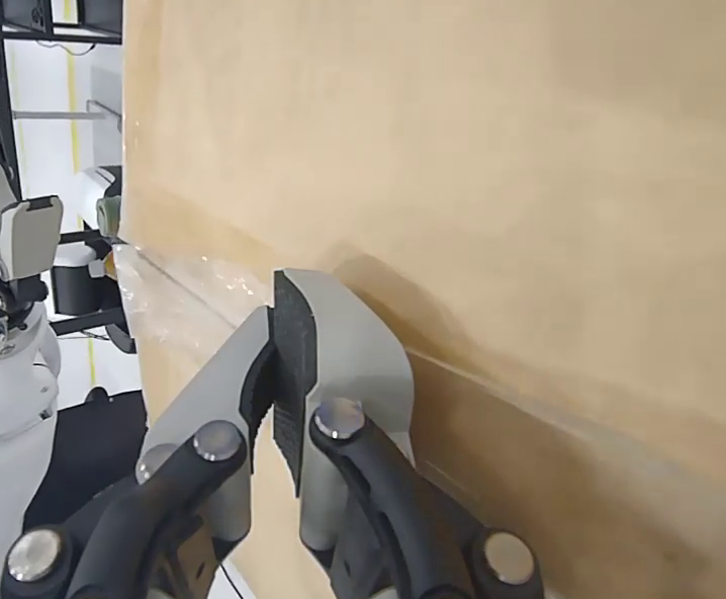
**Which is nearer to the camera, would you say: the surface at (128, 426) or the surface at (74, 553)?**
the surface at (74, 553)

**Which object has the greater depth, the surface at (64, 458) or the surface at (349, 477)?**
the surface at (64, 458)

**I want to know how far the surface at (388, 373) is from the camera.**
0.096 m

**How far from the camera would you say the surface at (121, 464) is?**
0.796 m

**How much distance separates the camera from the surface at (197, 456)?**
0.079 m

